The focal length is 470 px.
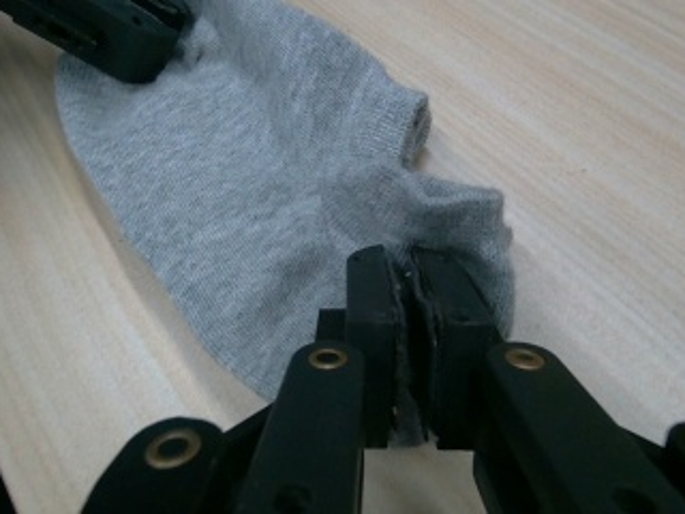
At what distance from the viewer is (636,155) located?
12.5 cm

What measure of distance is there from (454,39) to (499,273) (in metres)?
0.098

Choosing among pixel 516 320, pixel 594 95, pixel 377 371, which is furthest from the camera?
pixel 594 95

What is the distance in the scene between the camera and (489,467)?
6.8 centimetres

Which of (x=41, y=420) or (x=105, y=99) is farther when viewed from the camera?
(x=105, y=99)

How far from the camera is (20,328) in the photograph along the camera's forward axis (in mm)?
129

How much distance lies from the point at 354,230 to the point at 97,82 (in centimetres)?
10.1

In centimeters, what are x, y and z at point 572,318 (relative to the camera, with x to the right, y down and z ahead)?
(5.5, 1.5, 11.0)

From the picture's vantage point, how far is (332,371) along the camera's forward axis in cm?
6.5

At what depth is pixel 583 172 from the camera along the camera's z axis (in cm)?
12.5

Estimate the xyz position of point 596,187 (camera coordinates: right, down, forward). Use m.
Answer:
(0.068, -0.019, 0.123)

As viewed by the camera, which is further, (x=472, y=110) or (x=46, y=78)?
(x=46, y=78)

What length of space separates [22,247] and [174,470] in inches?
4.66

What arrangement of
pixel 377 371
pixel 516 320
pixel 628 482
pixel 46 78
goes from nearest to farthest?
1. pixel 628 482
2. pixel 377 371
3. pixel 516 320
4. pixel 46 78

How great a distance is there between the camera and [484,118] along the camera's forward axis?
0.448 ft

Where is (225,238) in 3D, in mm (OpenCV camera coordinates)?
(-25, -4, 103)

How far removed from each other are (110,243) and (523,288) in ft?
0.378

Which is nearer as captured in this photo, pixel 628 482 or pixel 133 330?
pixel 628 482

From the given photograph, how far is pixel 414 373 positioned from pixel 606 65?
0.119 metres

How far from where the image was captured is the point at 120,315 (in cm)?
12.7

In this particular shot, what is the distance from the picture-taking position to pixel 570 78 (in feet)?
0.455

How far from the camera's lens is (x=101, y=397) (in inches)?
4.65

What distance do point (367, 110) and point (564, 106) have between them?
6.8cm
